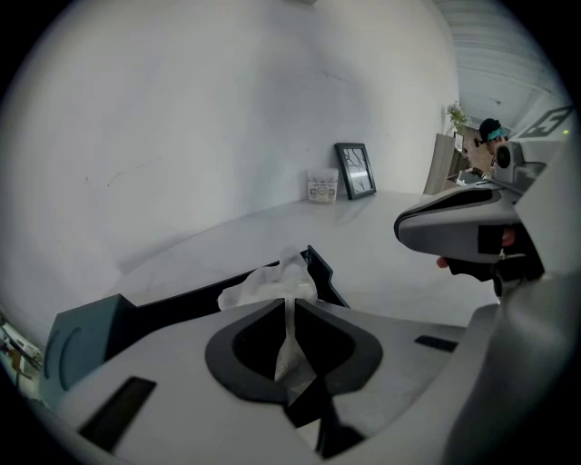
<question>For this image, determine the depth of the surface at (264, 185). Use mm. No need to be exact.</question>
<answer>around 300 millimetres</answer>
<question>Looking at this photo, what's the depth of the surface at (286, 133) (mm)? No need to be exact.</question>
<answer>around 258 millimetres</answer>
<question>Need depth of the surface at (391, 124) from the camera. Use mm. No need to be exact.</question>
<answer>around 350 millimetres</answer>
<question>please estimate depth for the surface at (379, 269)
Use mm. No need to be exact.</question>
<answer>around 170 millimetres</answer>
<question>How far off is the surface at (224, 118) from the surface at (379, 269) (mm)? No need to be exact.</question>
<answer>around 360 millimetres</answer>
